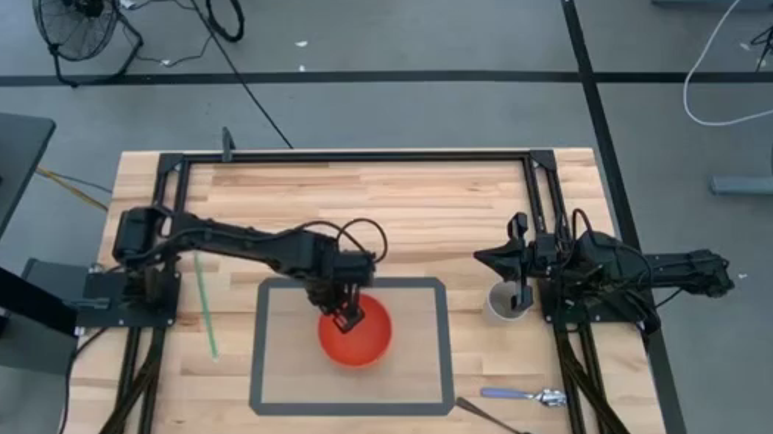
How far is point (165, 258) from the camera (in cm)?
69.5
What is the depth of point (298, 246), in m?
0.74
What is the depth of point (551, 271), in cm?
79.6
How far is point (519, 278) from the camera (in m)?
0.85
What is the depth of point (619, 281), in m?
0.85
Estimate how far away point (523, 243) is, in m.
0.86
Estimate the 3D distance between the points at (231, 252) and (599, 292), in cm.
69.4
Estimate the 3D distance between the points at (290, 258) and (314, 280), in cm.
5.9
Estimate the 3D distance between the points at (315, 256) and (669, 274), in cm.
65.7
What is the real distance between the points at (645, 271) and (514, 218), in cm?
25.0
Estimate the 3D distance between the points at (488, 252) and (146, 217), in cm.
58.2
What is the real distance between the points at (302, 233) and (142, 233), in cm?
24.1
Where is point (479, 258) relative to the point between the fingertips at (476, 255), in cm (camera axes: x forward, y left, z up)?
-0.4, -0.4, -0.5
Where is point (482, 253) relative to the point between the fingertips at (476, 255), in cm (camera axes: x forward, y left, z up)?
-0.3, -1.0, 0.3
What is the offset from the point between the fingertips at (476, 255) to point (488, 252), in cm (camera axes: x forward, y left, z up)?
-0.5, -2.0, 0.6
